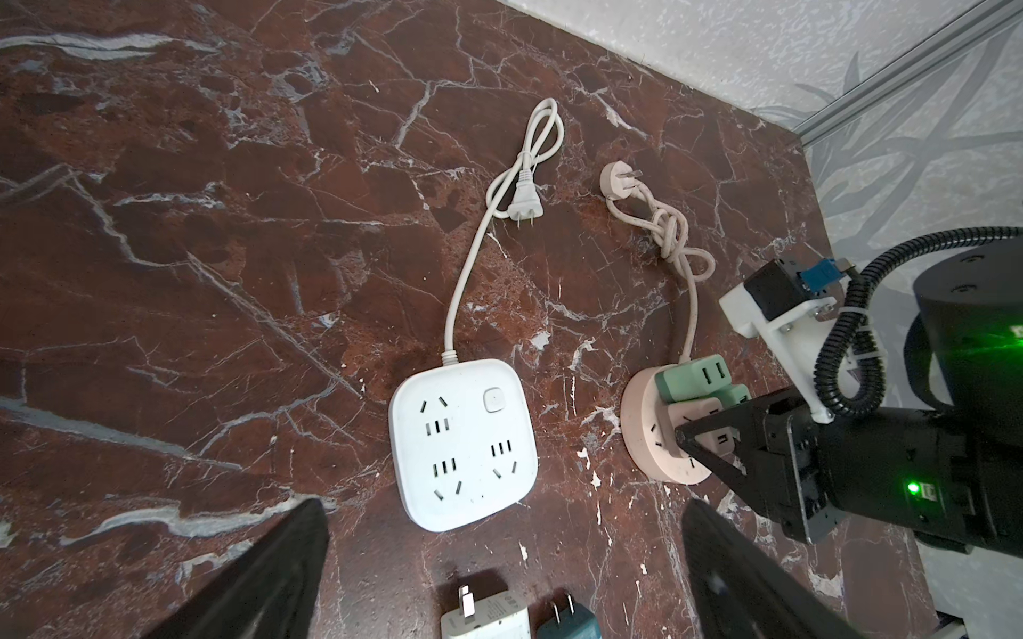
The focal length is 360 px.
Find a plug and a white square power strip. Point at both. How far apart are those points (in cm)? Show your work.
Plug: pixel (619, 180), depth ≈ 37.9 cm
White square power strip: pixel (463, 444), depth ≈ 24.7 cm
Offset in the image plane ≈ 26.3 cm
Depth offset = 37.9 - 24.7 = 13.2 cm
Straight-line distance = √(offset in the image plane² + depth offset²) = √(26.3² + 13.2²) = 29.4 cm
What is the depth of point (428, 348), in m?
0.28
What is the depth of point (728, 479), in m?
0.25
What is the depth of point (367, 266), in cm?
27.9
